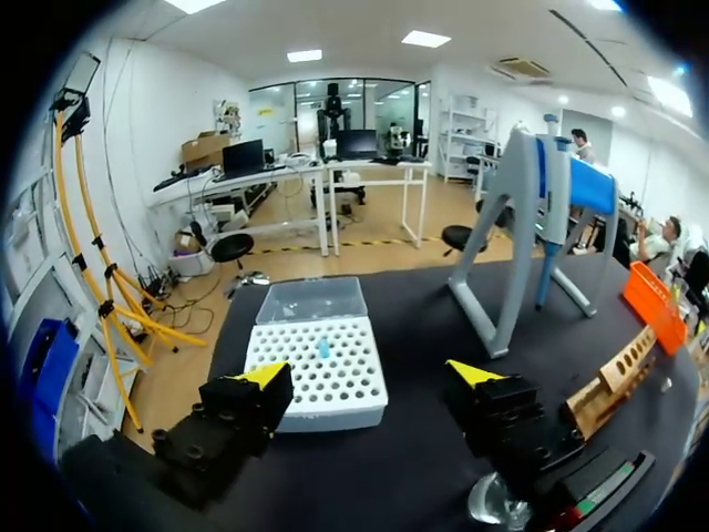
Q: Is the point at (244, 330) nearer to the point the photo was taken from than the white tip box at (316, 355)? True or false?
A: False.
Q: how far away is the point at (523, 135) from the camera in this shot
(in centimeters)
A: 17 centimeters.
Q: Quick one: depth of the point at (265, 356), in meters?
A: 0.20 meters.
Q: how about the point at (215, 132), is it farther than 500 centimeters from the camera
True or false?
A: False.
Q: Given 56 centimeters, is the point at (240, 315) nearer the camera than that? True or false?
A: True.
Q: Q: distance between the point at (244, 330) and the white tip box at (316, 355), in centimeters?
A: 17 centimeters.
